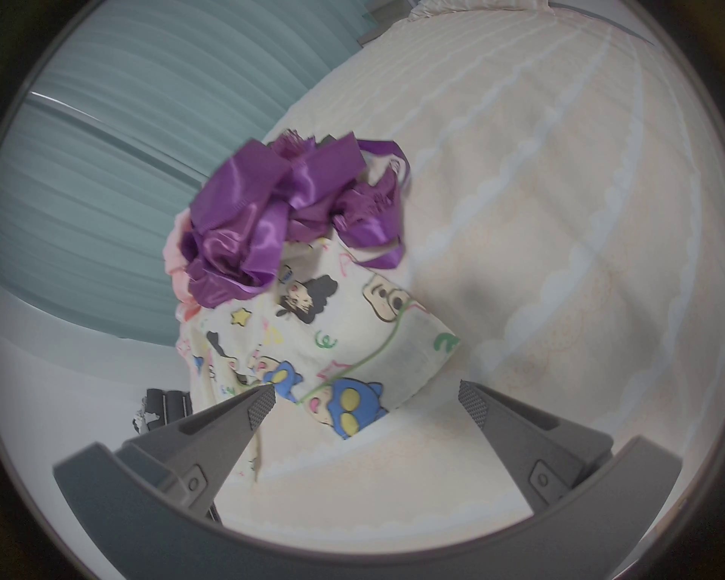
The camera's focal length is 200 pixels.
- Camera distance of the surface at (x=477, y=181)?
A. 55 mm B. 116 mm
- B.
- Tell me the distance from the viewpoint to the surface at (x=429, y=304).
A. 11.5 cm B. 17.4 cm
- A.
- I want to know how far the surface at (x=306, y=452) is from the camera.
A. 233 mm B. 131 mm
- B.
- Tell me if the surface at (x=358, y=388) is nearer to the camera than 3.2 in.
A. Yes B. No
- B.
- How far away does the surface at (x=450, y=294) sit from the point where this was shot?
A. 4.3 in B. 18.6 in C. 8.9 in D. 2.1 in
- A.
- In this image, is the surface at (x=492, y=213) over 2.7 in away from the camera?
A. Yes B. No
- A.
